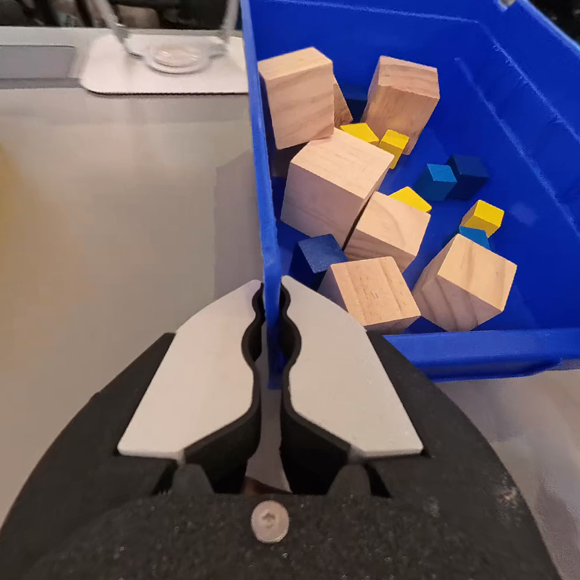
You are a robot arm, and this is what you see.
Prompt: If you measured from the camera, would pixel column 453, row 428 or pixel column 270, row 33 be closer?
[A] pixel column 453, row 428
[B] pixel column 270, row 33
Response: A

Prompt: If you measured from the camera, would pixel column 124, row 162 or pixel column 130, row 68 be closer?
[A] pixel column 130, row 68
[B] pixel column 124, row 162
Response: B

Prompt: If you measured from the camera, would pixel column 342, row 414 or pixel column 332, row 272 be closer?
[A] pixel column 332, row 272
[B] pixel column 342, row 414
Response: B

